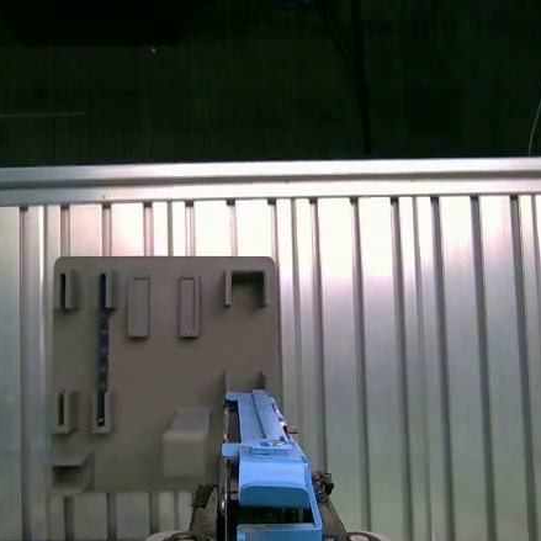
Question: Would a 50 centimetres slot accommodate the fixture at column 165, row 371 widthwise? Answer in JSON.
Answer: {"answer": true}

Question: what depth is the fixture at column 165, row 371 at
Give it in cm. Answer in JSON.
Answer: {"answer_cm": 44.9}

